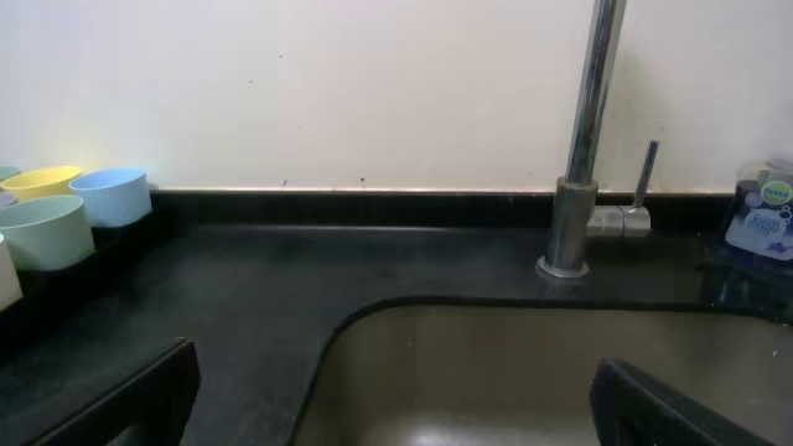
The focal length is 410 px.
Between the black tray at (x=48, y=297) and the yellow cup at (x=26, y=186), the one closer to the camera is the black tray.
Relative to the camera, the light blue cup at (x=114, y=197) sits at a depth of 44 cm.
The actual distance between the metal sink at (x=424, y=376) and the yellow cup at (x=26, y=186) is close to 50 cm.
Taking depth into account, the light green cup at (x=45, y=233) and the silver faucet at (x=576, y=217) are 49 cm apart.
